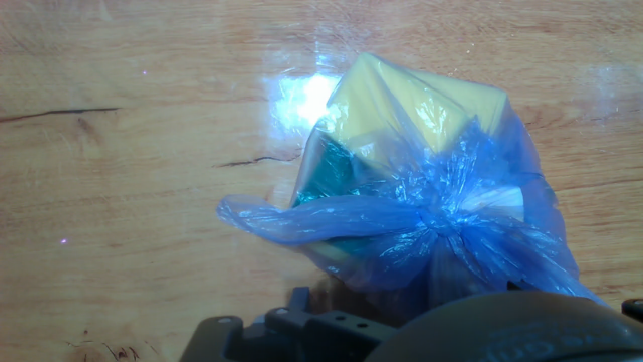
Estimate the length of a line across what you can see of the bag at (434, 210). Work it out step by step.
Real size ≈ 20.0 cm
Opposite edges: (378, 308), (504, 91)
Apparent size = √((504 - 378)² + (308 - 91)²) = 251 px
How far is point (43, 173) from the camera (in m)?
0.429
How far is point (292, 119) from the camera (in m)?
0.427
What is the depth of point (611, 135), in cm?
42.5
